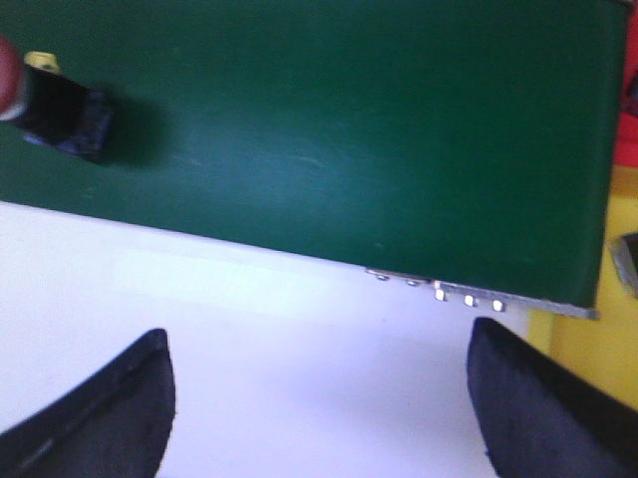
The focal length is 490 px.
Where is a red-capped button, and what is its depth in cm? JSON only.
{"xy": [10, 57], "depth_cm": 22.3}
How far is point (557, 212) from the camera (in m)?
0.24
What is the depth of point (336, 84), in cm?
25.5
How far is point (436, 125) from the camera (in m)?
0.25
